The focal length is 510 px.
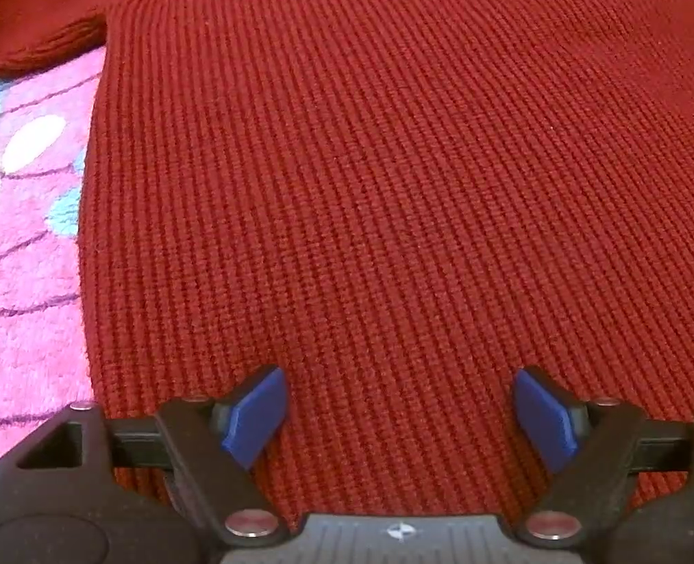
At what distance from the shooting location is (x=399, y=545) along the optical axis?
0.058 m

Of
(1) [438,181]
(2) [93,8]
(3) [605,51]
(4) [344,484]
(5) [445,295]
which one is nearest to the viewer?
(4) [344,484]

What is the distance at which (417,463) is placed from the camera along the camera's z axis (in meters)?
0.134

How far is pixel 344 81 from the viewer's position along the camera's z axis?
0.203 metres

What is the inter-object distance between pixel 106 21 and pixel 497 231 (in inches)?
9.23

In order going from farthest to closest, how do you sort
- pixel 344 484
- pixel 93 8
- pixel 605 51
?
pixel 93 8, pixel 605 51, pixel 344 484

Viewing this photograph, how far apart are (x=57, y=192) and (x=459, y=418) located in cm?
18.8

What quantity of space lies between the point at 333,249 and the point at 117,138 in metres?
0.107

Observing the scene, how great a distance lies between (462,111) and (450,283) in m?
0.078

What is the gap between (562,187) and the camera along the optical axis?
176mm

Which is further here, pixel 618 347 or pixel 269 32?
pixel 269 32

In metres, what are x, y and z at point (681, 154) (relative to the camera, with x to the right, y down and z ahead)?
(0.144, -0.054, 0.181)

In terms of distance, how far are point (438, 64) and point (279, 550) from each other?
0.202 metres

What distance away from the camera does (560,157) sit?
0.598 feet

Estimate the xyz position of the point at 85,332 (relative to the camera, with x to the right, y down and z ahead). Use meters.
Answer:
(-0.088, 0.018, 0.154)

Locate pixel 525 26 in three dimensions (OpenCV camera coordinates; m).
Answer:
(0.085, -0.125, 0.216)

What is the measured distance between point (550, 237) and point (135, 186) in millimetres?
155

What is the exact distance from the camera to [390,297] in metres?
0.158

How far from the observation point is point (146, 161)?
18.7 cm

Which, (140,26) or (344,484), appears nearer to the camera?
(344,484)

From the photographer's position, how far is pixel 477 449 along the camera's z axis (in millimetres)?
135

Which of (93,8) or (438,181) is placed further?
(93,8)

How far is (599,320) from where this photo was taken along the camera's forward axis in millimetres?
153
